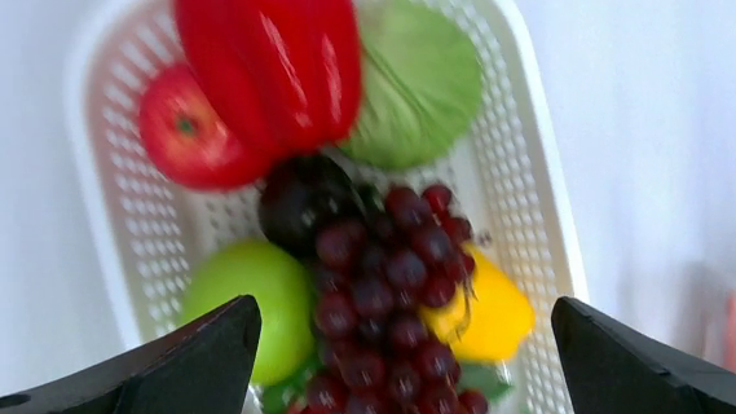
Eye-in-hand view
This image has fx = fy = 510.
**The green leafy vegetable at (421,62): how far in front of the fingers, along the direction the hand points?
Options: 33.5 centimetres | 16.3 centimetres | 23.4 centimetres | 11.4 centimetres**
16.3 centimetres

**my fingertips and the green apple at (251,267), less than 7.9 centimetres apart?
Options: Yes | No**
No

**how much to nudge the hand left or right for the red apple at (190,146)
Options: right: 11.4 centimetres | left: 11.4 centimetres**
left: 11.4 centimetres

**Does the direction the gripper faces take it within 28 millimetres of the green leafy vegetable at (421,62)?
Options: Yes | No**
Yes

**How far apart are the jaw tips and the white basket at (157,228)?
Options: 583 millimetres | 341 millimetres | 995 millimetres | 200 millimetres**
200 millimetres

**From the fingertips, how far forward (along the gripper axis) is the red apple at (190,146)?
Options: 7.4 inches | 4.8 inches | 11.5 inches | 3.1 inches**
4.8 inches

